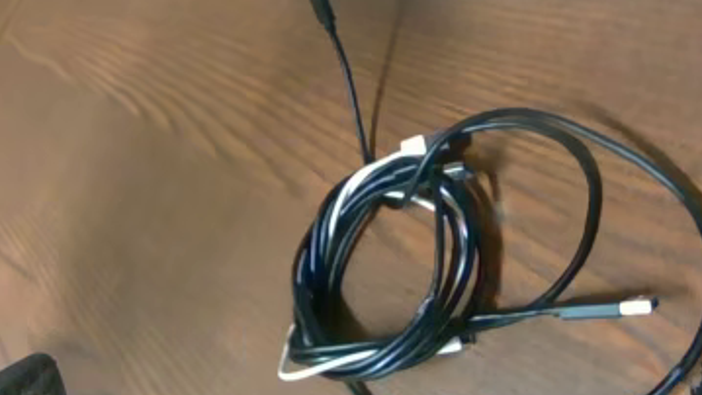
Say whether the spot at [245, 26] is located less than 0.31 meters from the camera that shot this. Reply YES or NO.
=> NO
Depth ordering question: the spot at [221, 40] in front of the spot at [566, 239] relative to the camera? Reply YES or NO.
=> NO
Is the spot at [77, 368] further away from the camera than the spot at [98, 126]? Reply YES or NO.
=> NO
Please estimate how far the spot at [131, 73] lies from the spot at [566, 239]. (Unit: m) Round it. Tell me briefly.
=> Around 0.47 meters.
